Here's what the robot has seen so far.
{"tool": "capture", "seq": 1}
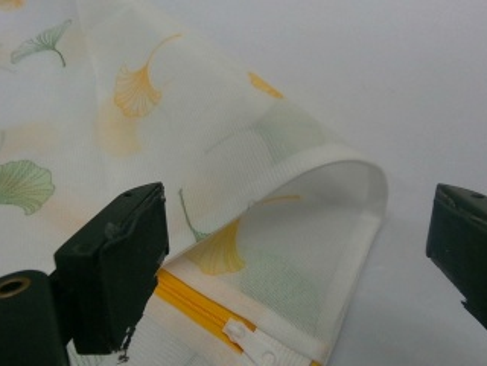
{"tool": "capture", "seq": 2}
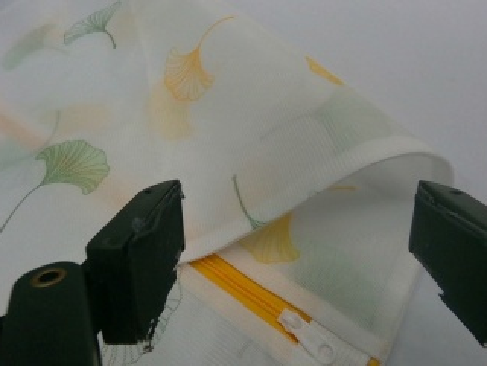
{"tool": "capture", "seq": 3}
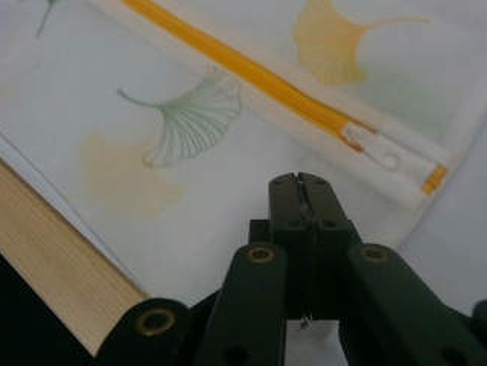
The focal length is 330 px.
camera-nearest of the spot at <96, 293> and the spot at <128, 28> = The spot at <96, 293>.
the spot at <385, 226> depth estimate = 5 inches.
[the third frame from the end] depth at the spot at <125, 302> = 3 inches.
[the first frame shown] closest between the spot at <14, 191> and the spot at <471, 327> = The spot at <471, 327>.
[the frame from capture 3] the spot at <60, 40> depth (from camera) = 7 inches.
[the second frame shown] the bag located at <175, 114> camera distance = 8 inches.
